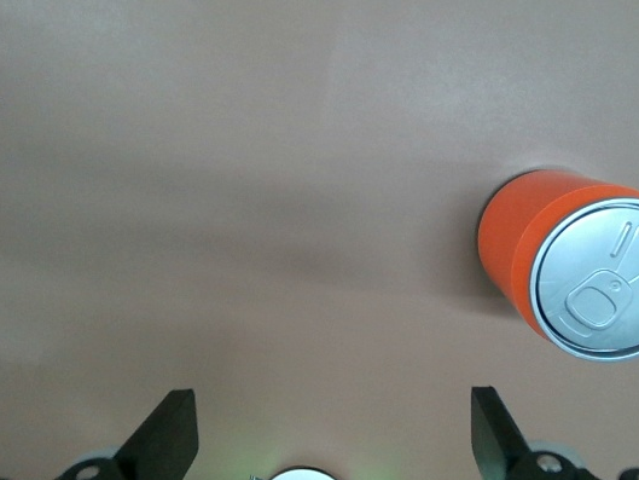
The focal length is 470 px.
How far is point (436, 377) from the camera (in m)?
0.704
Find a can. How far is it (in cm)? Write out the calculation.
Pixel: (597, 264)
Edge pixels: (540, 333), (635, 190)
Span in the image = sqrt((635 - 540)^2 + (333 - 190)^2) = 172 px
Actual span: about 16.7 cm
Distance = focal length * actual span / span in the image = 470 * 16.7 / 172 = 45.6 cm
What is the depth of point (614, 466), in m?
0.724
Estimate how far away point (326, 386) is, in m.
0.714
